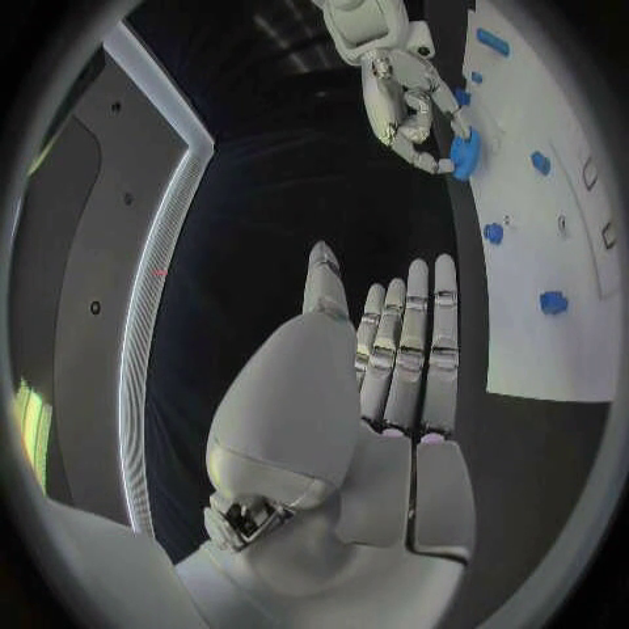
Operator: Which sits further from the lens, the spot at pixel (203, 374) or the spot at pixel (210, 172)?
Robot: spot at pixel (210, 172)
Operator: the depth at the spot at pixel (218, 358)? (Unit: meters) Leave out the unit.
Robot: 0.754
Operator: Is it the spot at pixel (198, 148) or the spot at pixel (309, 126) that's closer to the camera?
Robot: spot at pixel (309, 126)
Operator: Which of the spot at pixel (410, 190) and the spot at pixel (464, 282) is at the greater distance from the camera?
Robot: spot at pixel (410, 190)
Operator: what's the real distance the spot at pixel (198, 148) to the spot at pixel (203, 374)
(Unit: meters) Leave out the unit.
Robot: 1.643
